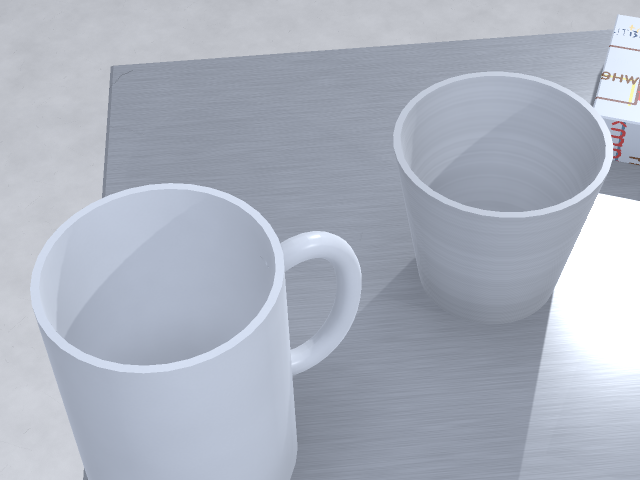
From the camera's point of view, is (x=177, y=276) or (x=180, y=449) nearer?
(x=180, y=449)

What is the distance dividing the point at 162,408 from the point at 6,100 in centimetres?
163.0

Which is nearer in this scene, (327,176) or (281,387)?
(281,387)

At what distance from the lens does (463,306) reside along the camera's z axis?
19.84 inches

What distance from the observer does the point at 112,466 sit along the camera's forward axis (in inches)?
16.19

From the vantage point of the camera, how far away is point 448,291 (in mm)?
501

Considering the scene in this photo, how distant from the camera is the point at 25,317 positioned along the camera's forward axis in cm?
159.0

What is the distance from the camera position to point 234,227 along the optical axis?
0.423 meters

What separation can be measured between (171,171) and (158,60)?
1.431 m

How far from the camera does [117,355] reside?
470 mm

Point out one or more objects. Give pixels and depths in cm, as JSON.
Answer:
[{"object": "mug", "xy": [176, 306], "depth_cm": 46.7}]

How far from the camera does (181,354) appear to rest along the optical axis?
490 millimetres

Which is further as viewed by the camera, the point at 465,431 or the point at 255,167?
the point at 255,167

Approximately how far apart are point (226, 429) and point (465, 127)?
0.193m

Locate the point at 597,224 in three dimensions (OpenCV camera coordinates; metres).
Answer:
(0.132, -0.007, 0.551)

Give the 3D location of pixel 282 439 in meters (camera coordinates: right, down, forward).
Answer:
(-0.014, 0.075, 0.434)

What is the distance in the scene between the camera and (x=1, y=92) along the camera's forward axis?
1.927m

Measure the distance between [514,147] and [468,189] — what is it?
0.030 metres
